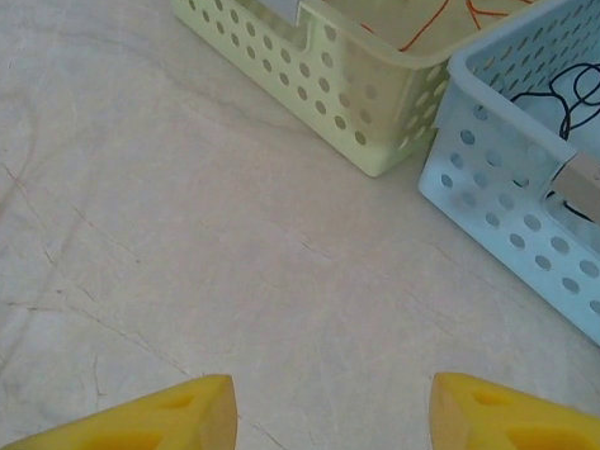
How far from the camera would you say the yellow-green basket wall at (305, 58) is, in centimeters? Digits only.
24.8

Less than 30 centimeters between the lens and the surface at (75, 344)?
yep

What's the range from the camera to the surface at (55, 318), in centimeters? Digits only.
20.9

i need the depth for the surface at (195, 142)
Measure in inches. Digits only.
10.8

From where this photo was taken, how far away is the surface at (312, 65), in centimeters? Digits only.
24.7

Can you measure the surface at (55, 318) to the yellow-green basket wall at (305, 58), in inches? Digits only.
6.5

